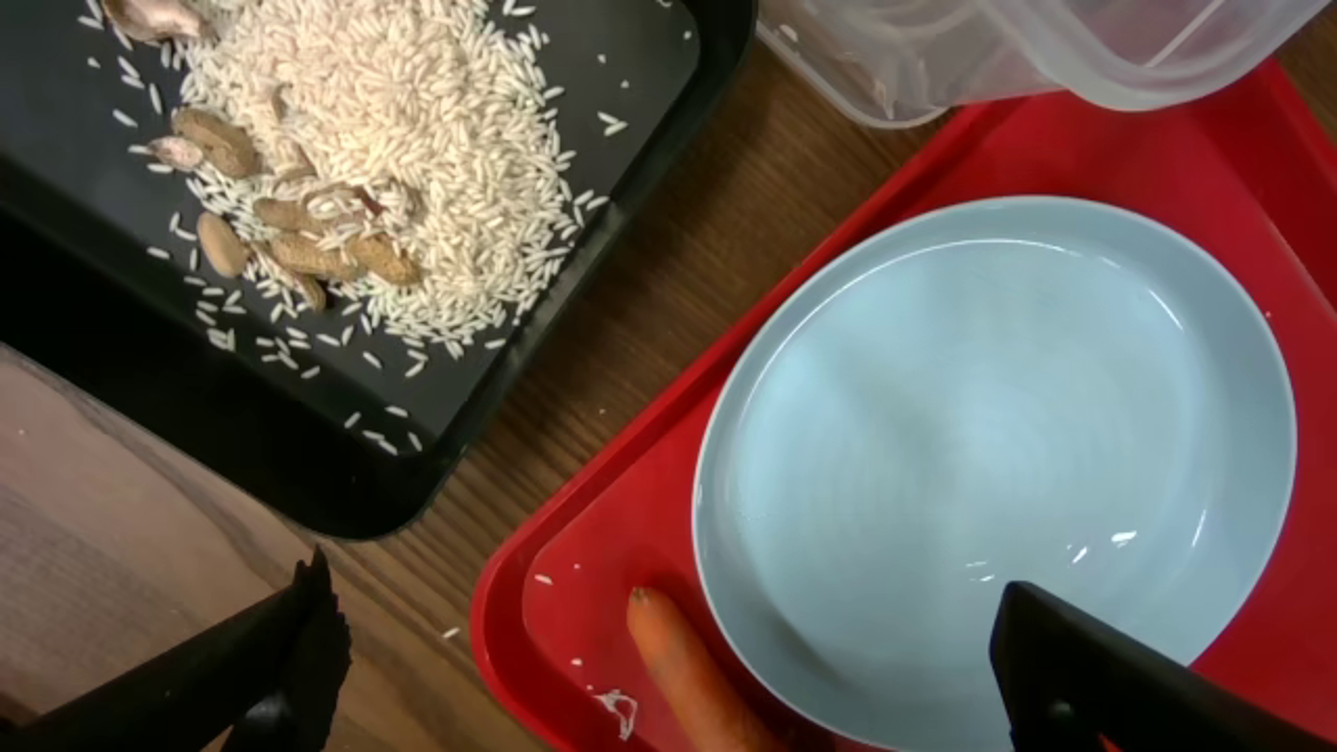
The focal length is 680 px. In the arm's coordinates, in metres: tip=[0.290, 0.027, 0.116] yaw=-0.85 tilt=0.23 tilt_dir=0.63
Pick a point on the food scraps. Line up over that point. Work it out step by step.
Food scraps: pixel (377, 145)
Spot straight below the gripper: (659, 406)
Gap right in the image ≈ -0.078 m
Gap up in the image ≈ 0.074 m
Image right, in the arm's axes = (cos(yaw), sin(yaw)) = (cos(-0.85), sin(-0.85)) = (0.660, -0.751)
Image up, in the arm's axes = (-sin(yaw), cos(yaw)) = (0.751, 0.660)
Move = gap right × image right + gap up × image up = -0.078 × (0.660, -0.751) + 0.074 × (0.751, 0.660) = (0.004, 0.107) m
Target = tip + move = (0.290, 0.027) + (0.004, 0.107) = (0.294, 0.134) m
Length of the move = √(0.004² + 0.107²) = 0.107 m
Lined up already (within 0.02 m)? 0.107 ≥ 0.02, so no
